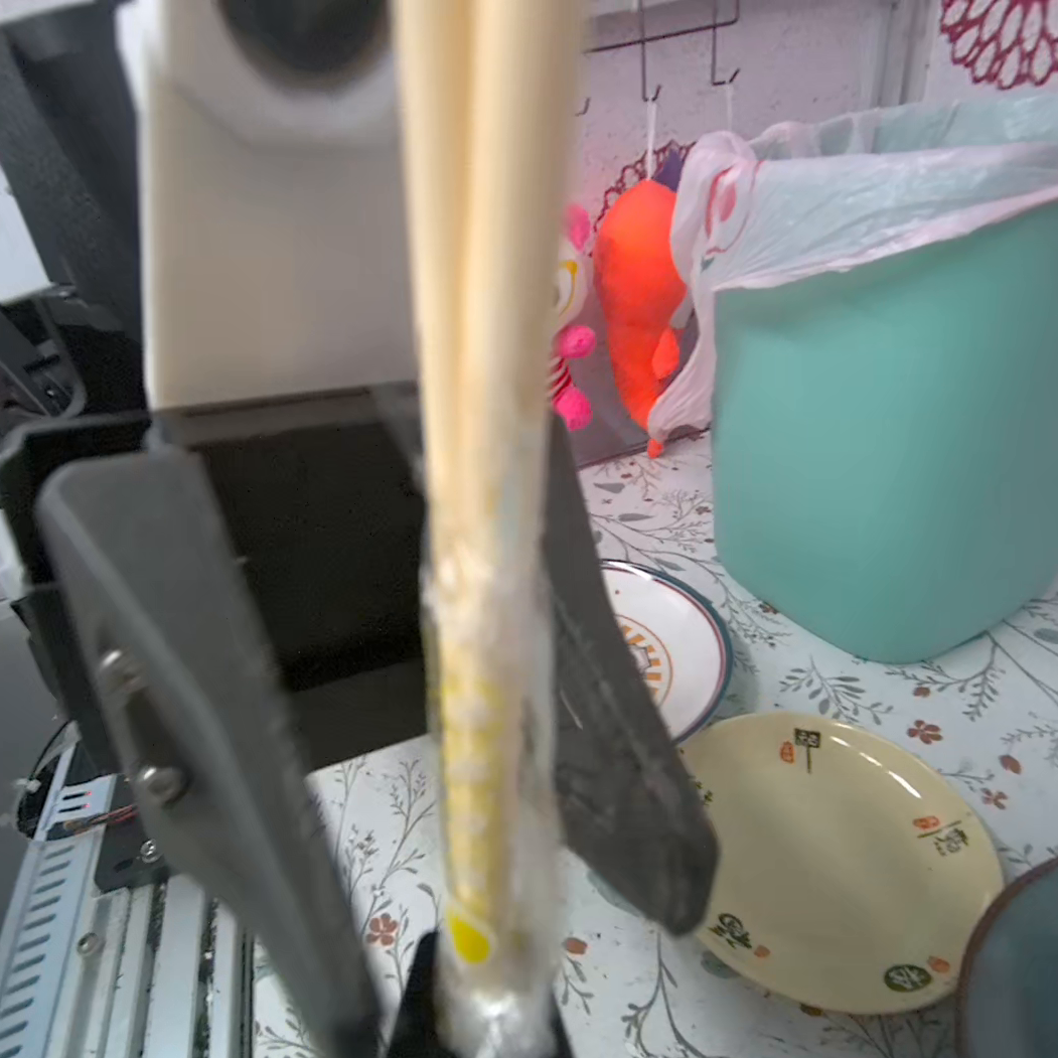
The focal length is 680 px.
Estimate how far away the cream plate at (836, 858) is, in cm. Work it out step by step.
Actual size: about 14.4 cm
Opposite edges: (836, 721), (856, 1014)
Size in pixels = sqrt((856 - 836)^2 + (1014 - 721)^2) = 294 px
Distance from the camera = focal length * actual size / size in pixels = 680 * 14.4 / 294 = 33.3 cm
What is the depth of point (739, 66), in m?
0.619
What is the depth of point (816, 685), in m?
0.421
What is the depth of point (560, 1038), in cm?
7.6
